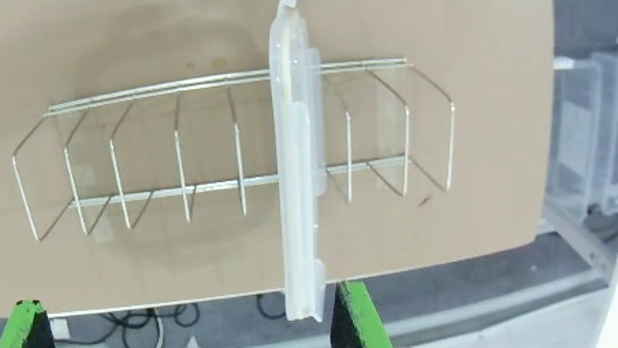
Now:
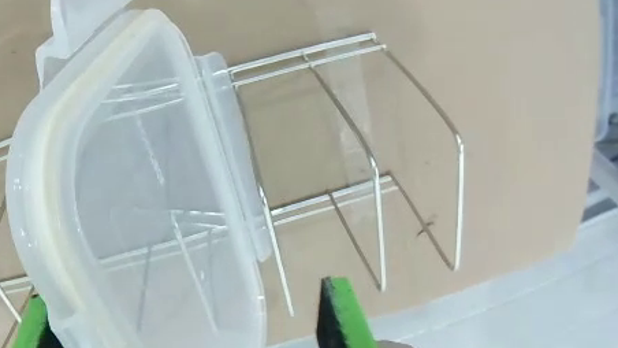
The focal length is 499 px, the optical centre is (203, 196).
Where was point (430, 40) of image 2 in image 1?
[439, 67]
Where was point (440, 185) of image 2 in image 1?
[438, 169]
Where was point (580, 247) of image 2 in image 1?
[551, 324]
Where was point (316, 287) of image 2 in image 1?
[346, 235]
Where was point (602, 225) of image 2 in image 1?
[574, 306]
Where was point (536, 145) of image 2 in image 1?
[505, 152]
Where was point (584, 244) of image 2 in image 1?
[556, 322]
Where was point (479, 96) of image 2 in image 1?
[467, 110]
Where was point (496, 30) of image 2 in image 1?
[481, 68]
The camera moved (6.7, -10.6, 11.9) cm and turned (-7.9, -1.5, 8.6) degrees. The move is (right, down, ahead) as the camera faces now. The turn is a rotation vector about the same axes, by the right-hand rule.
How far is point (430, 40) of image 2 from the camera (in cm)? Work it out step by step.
Same point in image 1: (439, 67)
Lens distortion: too large to triangulate
Estimated depth ≈ 23.3 cm
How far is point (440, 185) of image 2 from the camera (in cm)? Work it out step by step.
Same point in image 1: (438, 169)
Lens distortion: too large to triangulate
Estimated depth ≈ 28.1 cm
